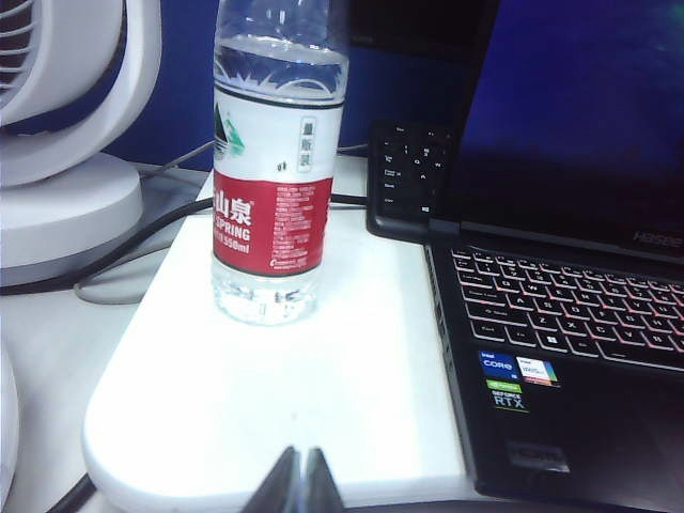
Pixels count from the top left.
Along the line the hand is pointing, how far ahead of the fingertips does the red label at (274, 224) lie? Use a full sentence.
For the fingertips to be even with the red label at (274, 224), the arm must advance 6.0 in.
Is the tool tip left of the red label at (274, 224)? (Y/N)
N
